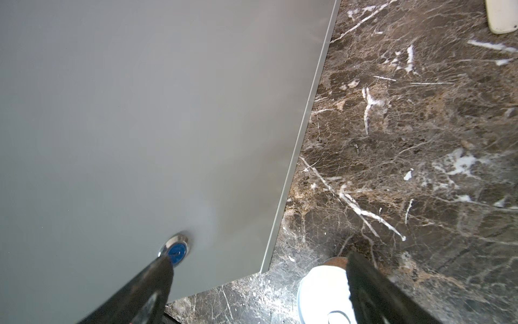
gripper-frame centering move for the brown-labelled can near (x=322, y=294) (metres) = 0.065 right, 0.105 down
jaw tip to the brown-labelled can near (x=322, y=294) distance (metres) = 0.131
